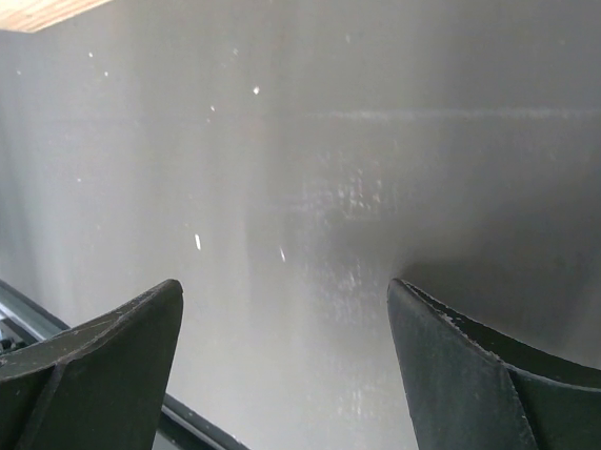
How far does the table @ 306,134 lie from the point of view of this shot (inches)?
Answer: About 6.4 in
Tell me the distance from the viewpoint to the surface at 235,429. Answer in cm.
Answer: About 23.7 cm
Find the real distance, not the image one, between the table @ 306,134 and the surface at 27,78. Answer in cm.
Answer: About 28.9 cm
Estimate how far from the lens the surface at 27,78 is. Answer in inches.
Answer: About 12.9 in
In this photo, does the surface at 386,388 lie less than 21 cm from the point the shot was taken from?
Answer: Yes
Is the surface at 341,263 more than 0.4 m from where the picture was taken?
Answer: No
